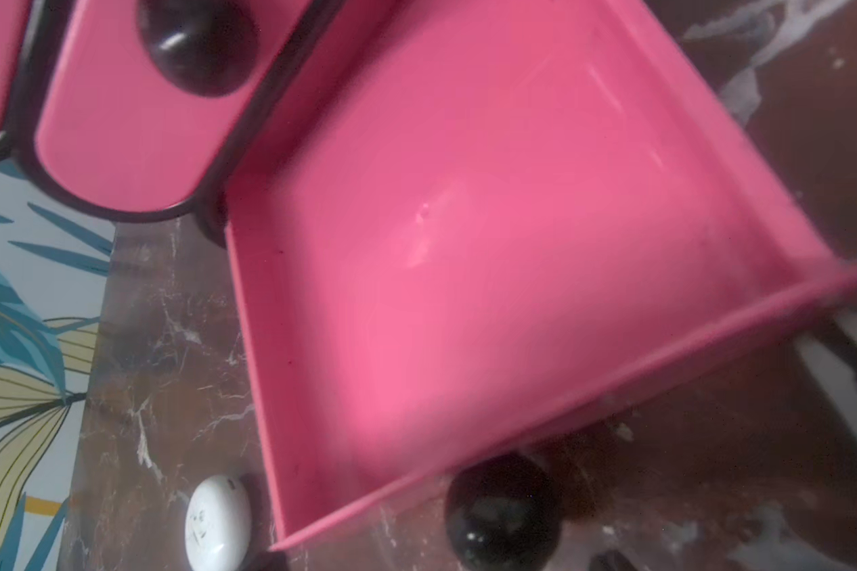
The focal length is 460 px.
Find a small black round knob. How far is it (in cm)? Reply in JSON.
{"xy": [501, 500], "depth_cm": 11.1}
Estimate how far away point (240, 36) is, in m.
0.126
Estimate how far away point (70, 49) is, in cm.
13.9
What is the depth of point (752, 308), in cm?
7.0
